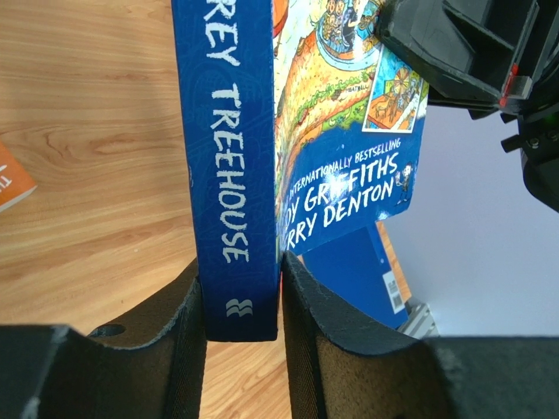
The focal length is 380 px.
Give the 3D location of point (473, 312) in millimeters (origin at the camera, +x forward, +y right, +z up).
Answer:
(770, 379, -202)

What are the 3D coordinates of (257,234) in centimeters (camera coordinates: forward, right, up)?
(10.5, -0.6, -0.7)

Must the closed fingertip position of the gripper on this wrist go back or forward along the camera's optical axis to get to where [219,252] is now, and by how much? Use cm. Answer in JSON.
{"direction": "back", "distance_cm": 4.0}

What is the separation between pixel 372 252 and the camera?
2.255 feet

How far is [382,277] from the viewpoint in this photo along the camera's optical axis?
682mm

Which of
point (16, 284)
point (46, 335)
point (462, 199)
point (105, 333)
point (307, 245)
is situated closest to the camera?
point (46, 335)

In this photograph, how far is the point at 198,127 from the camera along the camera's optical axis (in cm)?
9.3

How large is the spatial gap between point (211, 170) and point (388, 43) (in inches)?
3.72

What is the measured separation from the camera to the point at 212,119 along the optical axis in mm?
92

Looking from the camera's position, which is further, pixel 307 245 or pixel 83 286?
pixel 83 286

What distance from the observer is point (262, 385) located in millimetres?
422

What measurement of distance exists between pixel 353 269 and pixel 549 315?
0.371 meters

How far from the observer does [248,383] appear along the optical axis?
408 mm

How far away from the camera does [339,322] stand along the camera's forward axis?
8.4cm

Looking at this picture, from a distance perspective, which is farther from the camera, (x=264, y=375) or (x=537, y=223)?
(x=537, y=223)

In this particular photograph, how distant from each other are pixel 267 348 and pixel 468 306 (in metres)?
0.506

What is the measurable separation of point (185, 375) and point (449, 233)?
74.7cm

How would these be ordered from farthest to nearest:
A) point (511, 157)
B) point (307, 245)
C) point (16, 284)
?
point (511, 157) → point (16, 284) → point (307, 245)

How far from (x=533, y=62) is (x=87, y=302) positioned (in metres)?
0.341

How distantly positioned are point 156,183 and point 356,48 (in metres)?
0.303

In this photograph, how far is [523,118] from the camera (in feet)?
0.901

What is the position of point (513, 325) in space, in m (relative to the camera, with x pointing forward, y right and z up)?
(0.737, 0.435, -0.218)

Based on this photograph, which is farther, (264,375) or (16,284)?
(264,375)

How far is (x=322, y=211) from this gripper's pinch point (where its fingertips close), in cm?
3.9

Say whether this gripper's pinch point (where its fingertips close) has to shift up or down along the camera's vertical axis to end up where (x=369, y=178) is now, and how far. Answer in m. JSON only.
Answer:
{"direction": "up", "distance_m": 0.034}

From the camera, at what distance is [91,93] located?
1.222 ft

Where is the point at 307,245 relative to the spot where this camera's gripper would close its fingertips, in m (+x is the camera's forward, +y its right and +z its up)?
(0.013, 0.025, 0.005)
